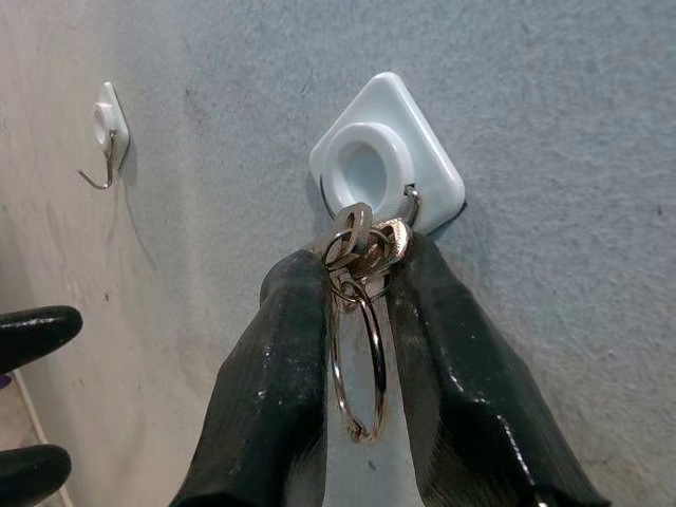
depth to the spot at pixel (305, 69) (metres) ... 0.128
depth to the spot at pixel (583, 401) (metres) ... 0.088
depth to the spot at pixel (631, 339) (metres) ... 0.080
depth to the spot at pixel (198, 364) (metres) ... 0.230
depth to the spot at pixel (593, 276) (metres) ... 0.083
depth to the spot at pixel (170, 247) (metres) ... 0.230
